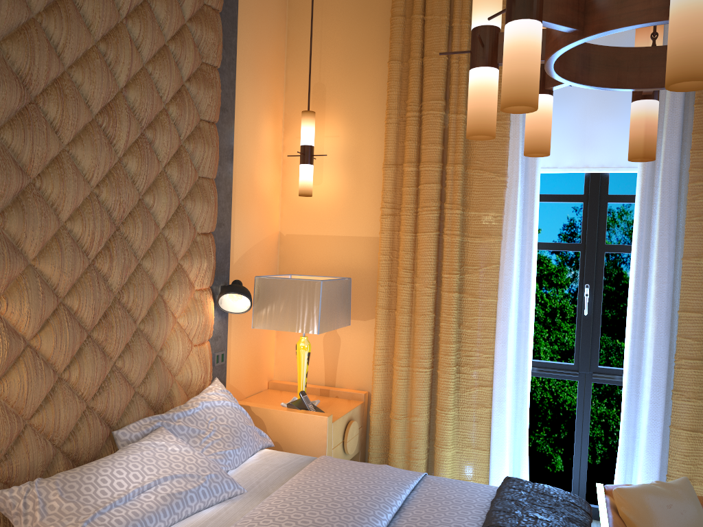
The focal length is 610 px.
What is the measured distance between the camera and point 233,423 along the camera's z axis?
301 cm

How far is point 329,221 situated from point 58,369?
2086mm

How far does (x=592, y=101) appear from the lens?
12.0ft

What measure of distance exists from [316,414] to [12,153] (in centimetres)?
197

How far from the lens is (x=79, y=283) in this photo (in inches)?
95.3

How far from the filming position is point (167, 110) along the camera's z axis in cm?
288

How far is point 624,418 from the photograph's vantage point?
3355 mm

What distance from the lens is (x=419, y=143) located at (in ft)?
11.9

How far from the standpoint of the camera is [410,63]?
3.60 m

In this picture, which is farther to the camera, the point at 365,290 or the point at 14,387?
the point at 365,290

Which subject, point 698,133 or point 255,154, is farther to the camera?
point 255,154

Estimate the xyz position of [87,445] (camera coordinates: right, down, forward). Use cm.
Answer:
(-107, 69, 247)

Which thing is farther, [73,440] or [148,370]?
[148,370]

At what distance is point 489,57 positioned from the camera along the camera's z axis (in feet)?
5.79

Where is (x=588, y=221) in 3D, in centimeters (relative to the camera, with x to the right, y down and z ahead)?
(144, -33, 369)

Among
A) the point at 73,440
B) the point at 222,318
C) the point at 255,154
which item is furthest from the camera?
the point at 255,154

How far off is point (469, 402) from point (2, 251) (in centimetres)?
257

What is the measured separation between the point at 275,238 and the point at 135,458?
1.99m

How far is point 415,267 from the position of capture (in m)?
3.66

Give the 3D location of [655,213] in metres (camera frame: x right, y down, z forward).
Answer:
(1.63, -0.34, 3.27)

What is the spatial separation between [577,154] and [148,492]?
299 cm

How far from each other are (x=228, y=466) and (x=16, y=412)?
3.13 ft

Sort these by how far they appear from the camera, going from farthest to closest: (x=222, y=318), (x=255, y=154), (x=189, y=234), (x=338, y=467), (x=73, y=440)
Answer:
1. (x=255, y=154)
2. (x=222, y=318)
3. (x=189, y=234)
4. (x=338, y=467)
5. (x=73, y=440)
